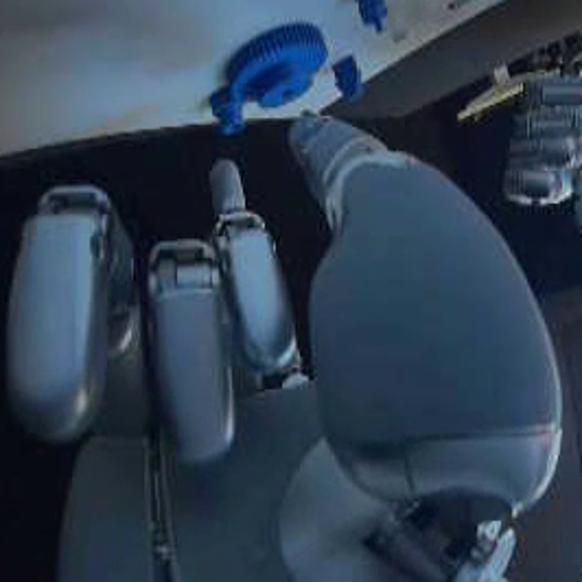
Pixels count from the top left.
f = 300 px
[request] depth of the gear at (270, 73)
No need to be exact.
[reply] I'd estimate 13cm.
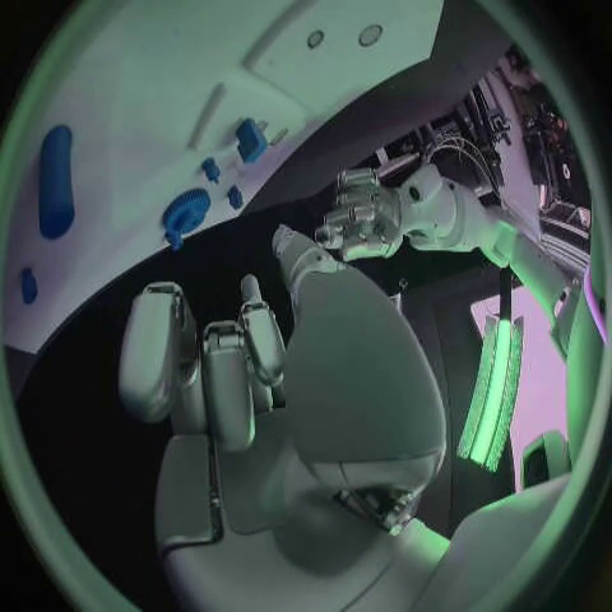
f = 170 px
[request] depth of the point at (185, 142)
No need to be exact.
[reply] I'd estimate 9cm.
